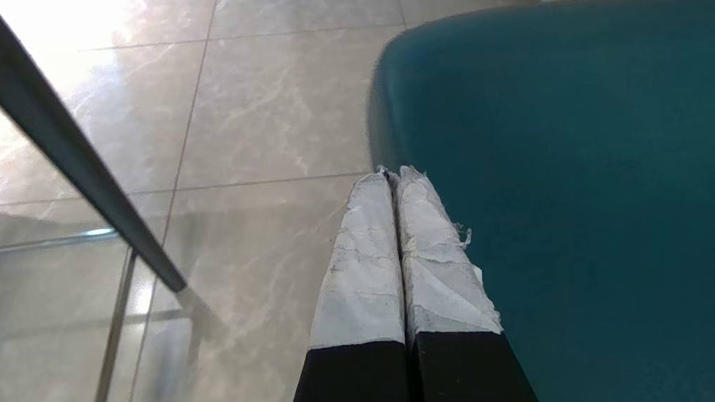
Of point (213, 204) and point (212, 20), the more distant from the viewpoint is point (212, 20).
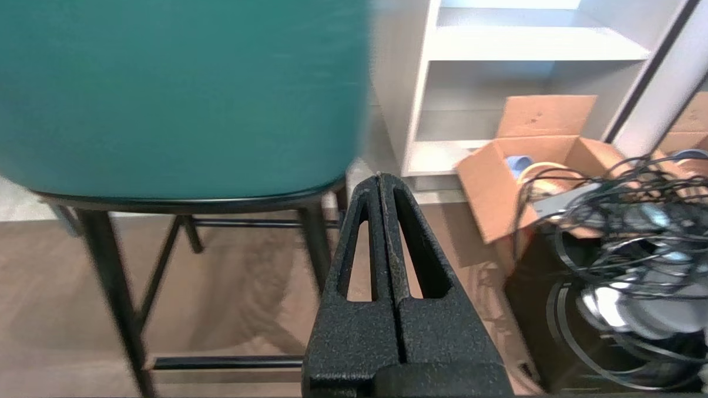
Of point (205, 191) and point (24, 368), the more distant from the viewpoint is point (24, 368).
